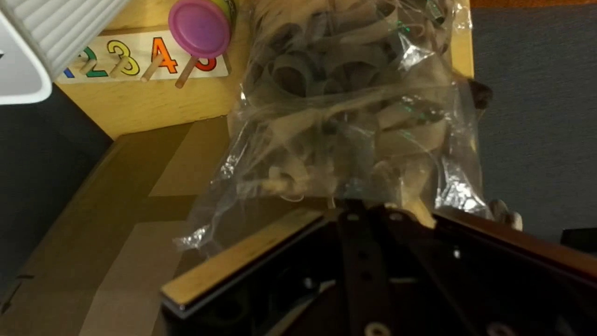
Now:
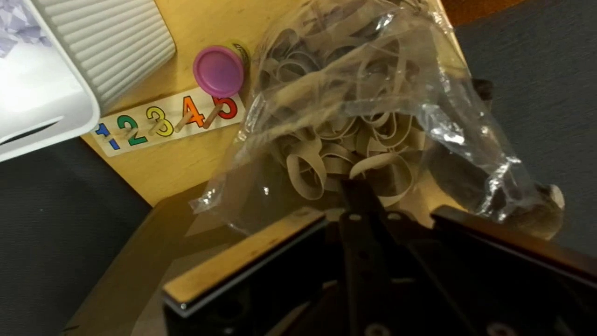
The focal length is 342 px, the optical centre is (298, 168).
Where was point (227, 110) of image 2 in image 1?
[205, 62]
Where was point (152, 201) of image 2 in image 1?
[112, 134]
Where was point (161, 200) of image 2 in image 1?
[122, 134]
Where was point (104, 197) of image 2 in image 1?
[57, 123]
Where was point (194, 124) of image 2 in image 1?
[164, 68]
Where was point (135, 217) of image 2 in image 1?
[94, 147]
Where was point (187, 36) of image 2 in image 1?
out of view
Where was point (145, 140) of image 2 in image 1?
[105, 74]
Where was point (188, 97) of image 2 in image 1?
[159, 38]
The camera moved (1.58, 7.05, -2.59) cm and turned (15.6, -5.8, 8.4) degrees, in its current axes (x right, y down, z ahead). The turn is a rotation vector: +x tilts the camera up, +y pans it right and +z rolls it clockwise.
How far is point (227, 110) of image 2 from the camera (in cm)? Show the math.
Match in image 1: (205, 62)
Lens distortion: small
Without the rotation = (205, 62) rotated by (-15.6, 5.8, -8.4) degrees = (237, 170)
Parallax in y = 170 - 110 = 60 px
Pixels from centre = 170 - 168 = 2 px
Depth = (focal length × move down - pixels from centre × move ahead) / parallax = (342 × 7.05 - 2 × (-2.59)) / 60 = (2411.1 - (-5.18)) / 60 = 2416.28 / 60 = 40.3 cm
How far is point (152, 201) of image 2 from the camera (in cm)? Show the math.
Match in image 1: (112, 134)
Lens distortion: small
Without the rotation = (112, 134) rotated by (-15.6, 5.8, -8.4) degrees = (155, 252)
Parallax in y = 252 - 201 = 51 px
Pixels from centre = 252 - 168 = 84 px
Depth = (focal length × move down - pixels from centre × move ahead) / parallax = (342 × 7.05 - 84 × (-2.59)) / 51 = (2411.1 - (-217.56)) / 51 = 2628.66 / 51 = 51.5 cm
